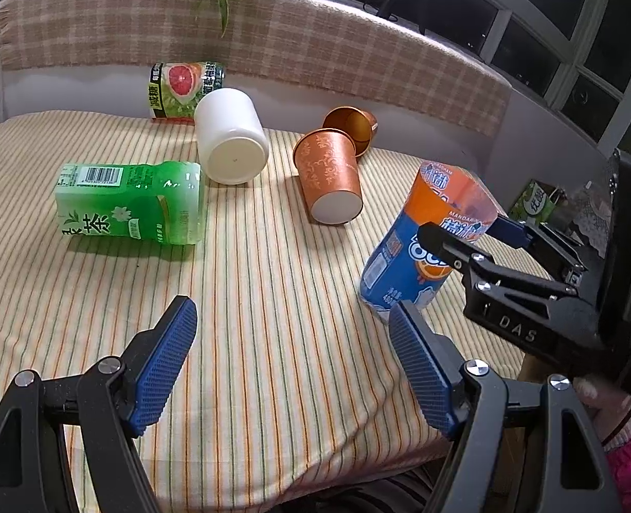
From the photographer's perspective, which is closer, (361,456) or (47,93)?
(361,456)

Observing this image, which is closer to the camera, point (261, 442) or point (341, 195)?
point (261, 442)

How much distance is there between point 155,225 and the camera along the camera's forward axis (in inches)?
8.03

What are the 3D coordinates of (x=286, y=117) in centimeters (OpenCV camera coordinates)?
(-4.3, -21.2, 45.1)

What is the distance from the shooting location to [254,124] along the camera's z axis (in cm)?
29.1

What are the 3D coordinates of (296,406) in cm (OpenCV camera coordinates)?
(-1.1, 10.0, 19.4)

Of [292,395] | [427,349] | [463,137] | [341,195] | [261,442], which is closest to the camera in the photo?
[427,349]

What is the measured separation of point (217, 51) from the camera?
0.347m

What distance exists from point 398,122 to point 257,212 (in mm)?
344

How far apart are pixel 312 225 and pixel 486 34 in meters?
1.518

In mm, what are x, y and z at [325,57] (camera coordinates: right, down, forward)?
(19, -281, 388)

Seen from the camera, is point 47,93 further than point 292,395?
Yes

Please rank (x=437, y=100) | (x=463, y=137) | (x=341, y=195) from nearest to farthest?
(x=341, y=195) → (x=437, y=100) → (x=463, y=137)

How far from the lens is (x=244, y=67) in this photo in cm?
37.7

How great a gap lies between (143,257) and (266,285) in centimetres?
10.2

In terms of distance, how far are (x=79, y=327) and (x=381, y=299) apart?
227 mm

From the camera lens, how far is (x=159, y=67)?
12.16 inches

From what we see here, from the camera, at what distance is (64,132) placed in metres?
0.279

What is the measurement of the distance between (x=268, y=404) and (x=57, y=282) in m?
0.177

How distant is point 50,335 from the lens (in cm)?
15.5

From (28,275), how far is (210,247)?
0.526 ft

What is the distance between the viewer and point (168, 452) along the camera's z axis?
0.146 meters

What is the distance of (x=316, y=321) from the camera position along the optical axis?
244 mm
